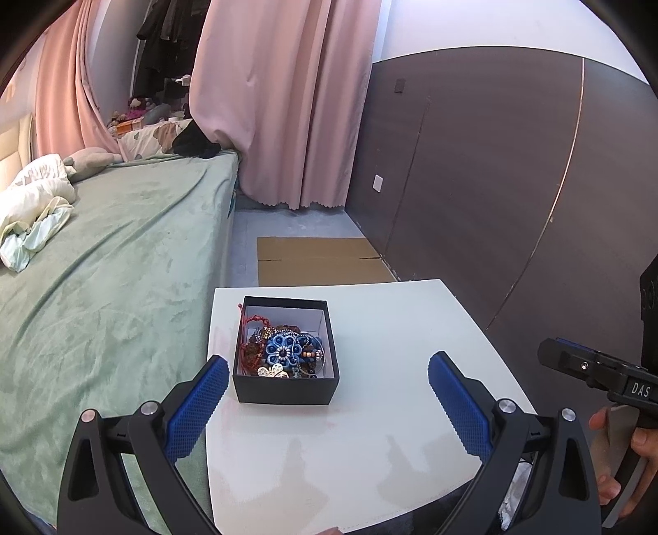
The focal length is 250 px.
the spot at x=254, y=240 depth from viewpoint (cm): 138.1
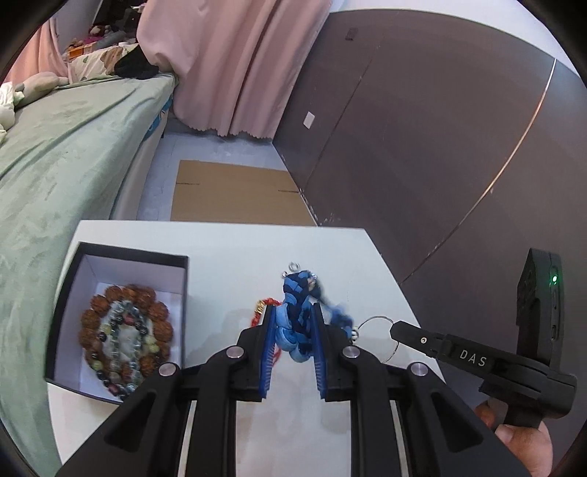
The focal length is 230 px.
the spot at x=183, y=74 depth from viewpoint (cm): 88.9
